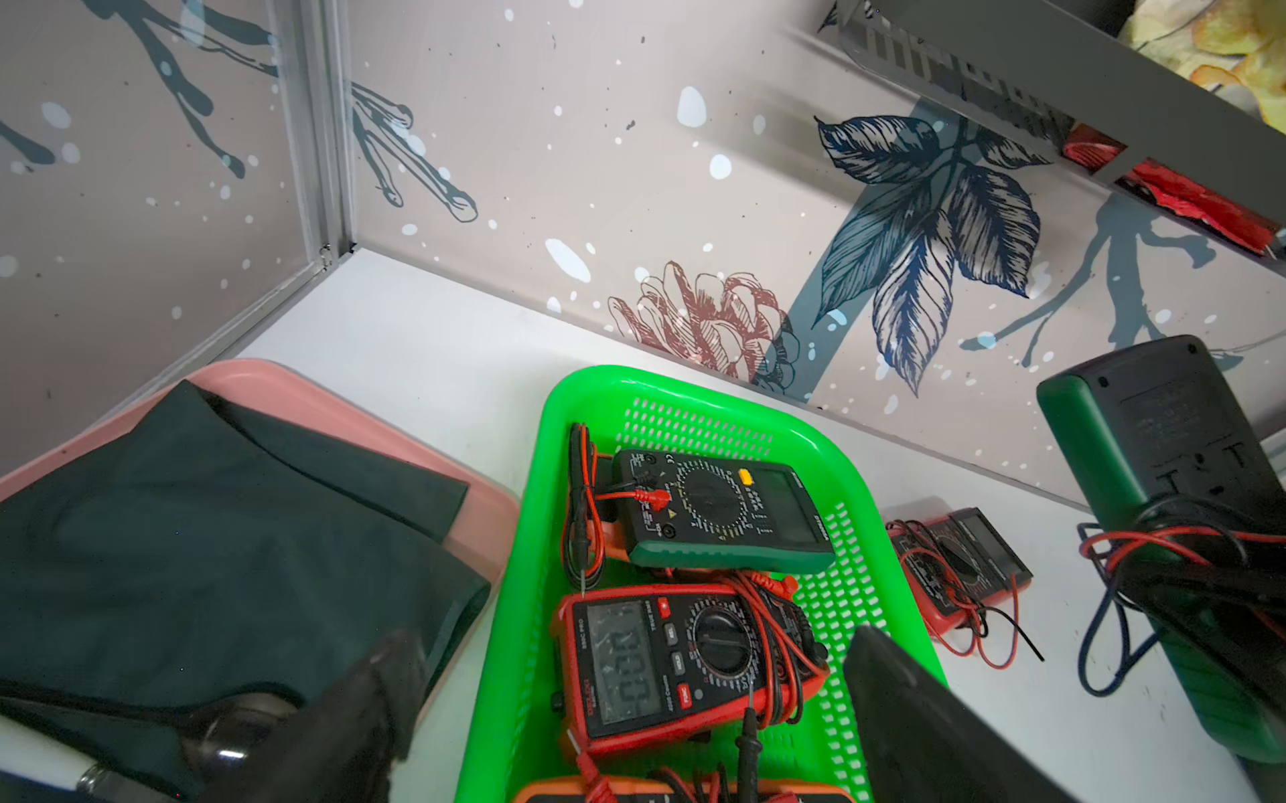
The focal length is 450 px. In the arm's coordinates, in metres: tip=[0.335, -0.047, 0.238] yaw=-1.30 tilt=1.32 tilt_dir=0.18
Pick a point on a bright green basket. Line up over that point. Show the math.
Bright green basket: pixel (535, 542)
Going straight down, the gripper lands at: (518, 782)
Offset right in the image ≈ -0.011 m, after correcting for the viewing angle (in raw pixels, the point is right of the landing spot)
Offset up in the image ≈ 0.093 m
Image right, in the arm's axes = (cos(yaw), sin(yaw)) = (cos(-1.30), sin(-1.30)) = (0.267, -0.964)
Image up, in the arm's axes = (-sin(yaw), cos(yaw)) = (0.964, 0.267)
Move = offset right × image right + offset up × image up = -0.011 × (0.267, -0.964) + 0.093 × (0.964, 0.267) = (0.087, 0.035) m
Target = tip + move = (0.335, -0.047) + (0.087, 0.035) = (0.422, -0.012) m
Distance to move = √(0.087² + 0.035²) = 0.094 m
Already lined up (within 0.02 m)? 0.094 ≥ 0.02, so no
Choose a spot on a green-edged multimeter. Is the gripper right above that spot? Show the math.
Green-edged multimeter: pixel (1155, 443)
Going straight down, the gripper lands at: (518, 782)
Offset right in the image ≈ 0.249 m
Offset up in the image ≈ 0.103 m
Image right, in the arm's axes = (cos(yaw), sin(yaw)) = (cos(-1.30), sin(-1.30)) = (0.267, -0.964)
Image up, in the arm's axes = (-sin(yaw), cos(yaw)) = (0.964, 0.267)
Move = offset right × image right + offset up × image up = 0.249 × (0.267, -0.964) + 0.103 × (0.964, 0.267) = (0.166, -0.213) m
Target = tip + move = (0.335, -0.047) + (0.166, -0.213) = (0.501, -0.260) m
Distance to move = √(0.166² + (-0.213)²) = 0.270 m
Lined up (within 0.02 m)? 0.270 ≥ 0.02, so no
